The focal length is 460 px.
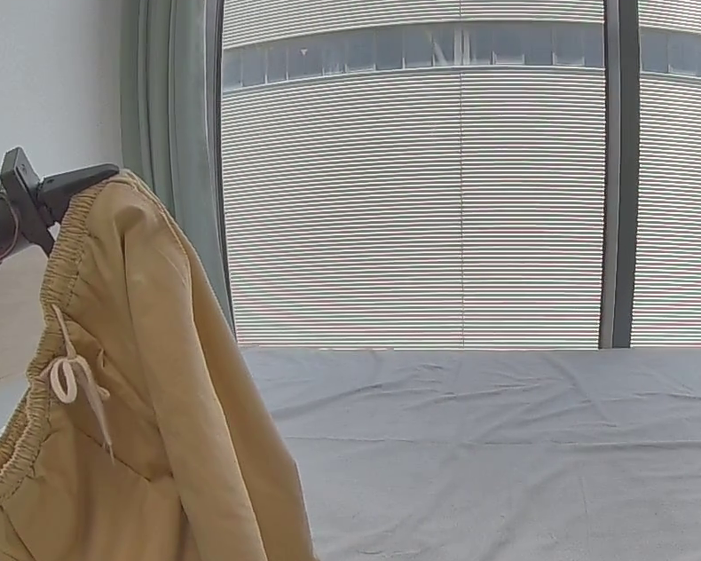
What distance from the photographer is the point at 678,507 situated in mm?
466

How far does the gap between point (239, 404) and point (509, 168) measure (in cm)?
132.0

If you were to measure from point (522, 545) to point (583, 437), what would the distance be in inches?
13.30

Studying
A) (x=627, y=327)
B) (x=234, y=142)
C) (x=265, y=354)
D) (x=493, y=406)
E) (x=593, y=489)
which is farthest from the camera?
(x=234, y=142)

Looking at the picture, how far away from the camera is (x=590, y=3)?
1.35 metres

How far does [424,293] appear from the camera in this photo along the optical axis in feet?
5.20

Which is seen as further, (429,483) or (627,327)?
(627,327)

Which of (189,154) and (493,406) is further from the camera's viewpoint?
(189,154)

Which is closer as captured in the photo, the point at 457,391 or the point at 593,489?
the point at 593,489

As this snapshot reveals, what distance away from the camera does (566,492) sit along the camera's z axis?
56.4 centimetres

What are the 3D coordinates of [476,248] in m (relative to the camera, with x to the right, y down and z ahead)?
(0.421, -0.116, 1.527)

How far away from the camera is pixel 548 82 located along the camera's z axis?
142.0 centimetres

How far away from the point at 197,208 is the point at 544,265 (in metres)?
1.21

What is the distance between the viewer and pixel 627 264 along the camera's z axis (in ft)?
4.17

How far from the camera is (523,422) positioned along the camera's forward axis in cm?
81.8

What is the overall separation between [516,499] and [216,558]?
0.43 m

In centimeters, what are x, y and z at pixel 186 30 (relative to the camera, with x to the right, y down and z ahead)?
(-59.7, -86.5, 156.0)

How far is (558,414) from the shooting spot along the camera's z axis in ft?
2.73

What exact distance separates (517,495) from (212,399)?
17.62 inches

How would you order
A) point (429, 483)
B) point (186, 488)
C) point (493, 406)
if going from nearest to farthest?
1. point (186, 488)
2. point (429, 483)
3. point (493, 406)

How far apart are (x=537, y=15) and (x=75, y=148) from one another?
1.59m

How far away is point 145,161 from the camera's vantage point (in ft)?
5.47

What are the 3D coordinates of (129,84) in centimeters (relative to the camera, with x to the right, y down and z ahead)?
(-83.4, -72.5, 166.9)
